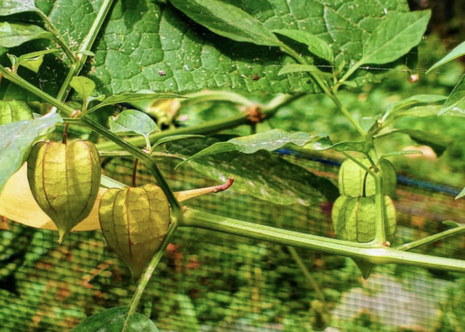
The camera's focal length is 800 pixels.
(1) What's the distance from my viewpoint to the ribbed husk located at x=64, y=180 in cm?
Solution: approx. 29.2 centimeters
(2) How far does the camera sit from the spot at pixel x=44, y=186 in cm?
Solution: approx. 29.3 centimeters
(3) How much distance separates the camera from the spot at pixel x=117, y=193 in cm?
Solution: approx. 31.9 centimeters
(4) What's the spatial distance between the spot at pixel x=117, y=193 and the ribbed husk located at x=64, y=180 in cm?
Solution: approx. 3.1 centimeters
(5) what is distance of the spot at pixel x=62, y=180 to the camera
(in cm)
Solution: approx. 29.2 centimeters
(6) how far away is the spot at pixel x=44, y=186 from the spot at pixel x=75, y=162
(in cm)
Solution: approx. 1.4 centimeters
